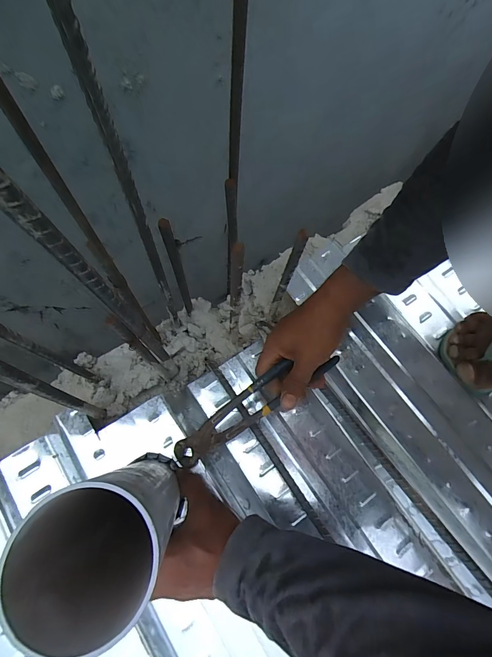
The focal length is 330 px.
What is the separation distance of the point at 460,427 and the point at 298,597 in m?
0.299

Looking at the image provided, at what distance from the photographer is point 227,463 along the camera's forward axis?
44.0cm

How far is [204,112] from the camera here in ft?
3.871

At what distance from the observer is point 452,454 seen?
16.46 inches

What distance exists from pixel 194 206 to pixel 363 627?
1.575m

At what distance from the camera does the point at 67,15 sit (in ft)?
0.519

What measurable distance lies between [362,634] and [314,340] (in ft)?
0.768

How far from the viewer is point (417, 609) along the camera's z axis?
22.6 cm

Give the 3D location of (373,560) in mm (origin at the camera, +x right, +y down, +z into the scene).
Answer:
(106, 192, 278)

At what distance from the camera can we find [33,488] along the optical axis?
16.62 inches

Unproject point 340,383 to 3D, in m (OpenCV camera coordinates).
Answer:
(0.130, 0.076, 0.460)

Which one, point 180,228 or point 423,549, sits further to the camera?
point 180,228

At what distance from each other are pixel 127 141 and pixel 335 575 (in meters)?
1.308

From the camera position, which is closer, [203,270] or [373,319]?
[373,319]

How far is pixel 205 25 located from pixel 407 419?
107.2 centimetres

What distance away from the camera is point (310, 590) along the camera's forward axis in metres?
0.263

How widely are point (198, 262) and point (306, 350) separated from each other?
157.1cm

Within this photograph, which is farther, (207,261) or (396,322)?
(207,261)

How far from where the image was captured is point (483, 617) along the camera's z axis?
21.5 centimetres

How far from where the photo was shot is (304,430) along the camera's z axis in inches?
18.48

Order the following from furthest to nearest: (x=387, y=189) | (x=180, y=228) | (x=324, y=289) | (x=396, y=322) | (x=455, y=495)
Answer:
1. (x=180, y=228)
2. (x=387, y=189)
3. (x=396, y=322)
4. (x=455, y=495)
5. (x=324, y=289)

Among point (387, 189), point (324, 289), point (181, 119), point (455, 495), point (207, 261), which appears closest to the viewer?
point (324, 289)

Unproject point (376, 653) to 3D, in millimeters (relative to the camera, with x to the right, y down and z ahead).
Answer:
(85, 210, 216)
